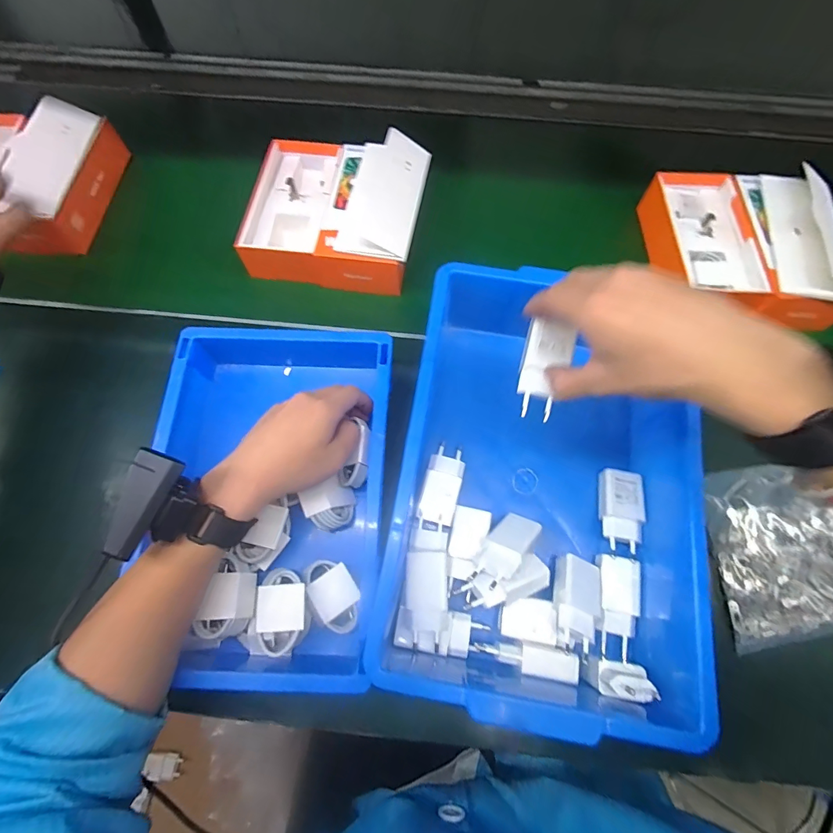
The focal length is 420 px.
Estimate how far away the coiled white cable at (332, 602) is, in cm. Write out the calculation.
Opposite edges: (339, 562), (339, 634)
True span ≈ 6.4 cm
Span in the image = 634 − 562 = 72 px
Distance = focal length × true span ÷ span in the image = 420 × 6.4 ÷ 72 = 37.3 cm
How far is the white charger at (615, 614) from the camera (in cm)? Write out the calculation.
Opposite edges: (617, 555), (623, 662)
True span ≈ 9.6 cm
Span in the image = √((623 − 617)² + (662 − 555)²) = 107 px
Distance = focal length × true span ÷ span in the image = 420 × 9.6 ÷ 107 = 37.7 cm
